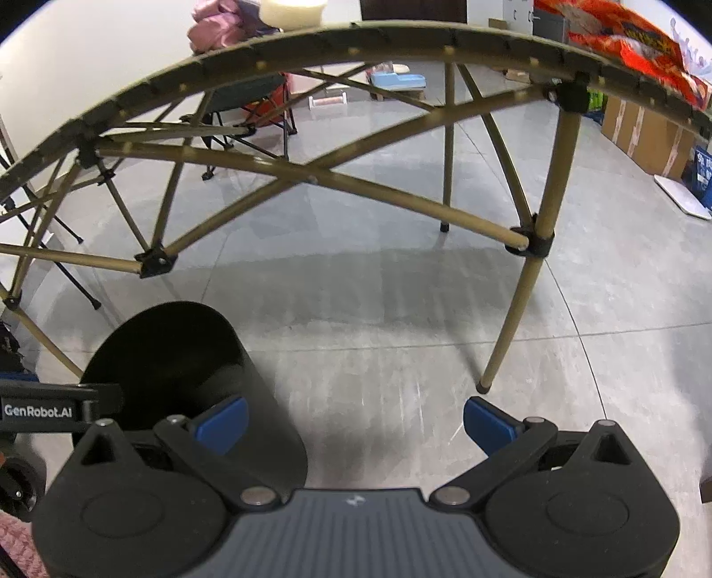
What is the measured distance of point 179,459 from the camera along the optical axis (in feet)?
0.22

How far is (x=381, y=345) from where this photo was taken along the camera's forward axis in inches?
23.66

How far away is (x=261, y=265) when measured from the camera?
30.01 inches

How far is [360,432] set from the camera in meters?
0.51

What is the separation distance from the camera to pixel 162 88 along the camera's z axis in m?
0.12

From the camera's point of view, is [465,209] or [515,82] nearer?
[465,209]

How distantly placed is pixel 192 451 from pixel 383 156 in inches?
46.59

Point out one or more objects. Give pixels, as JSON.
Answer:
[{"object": "orange snack bag", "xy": [631, 40]}, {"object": "folding chair", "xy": [249, 106]}]

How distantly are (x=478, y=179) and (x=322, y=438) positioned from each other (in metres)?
0.89

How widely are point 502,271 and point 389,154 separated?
652 millimetres

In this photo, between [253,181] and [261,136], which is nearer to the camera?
[253,181]

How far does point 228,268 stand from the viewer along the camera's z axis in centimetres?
77.0

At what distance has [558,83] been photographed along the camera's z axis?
0.16 metres

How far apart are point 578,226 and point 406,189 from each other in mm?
529

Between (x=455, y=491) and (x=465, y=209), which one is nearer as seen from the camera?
(x=455, y=491)

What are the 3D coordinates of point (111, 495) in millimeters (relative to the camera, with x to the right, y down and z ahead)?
(-49, 35, 45)

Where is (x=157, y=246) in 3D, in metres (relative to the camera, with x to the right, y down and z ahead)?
(-0.229, -0.086, 0.321)

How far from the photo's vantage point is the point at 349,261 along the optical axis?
0.74 m
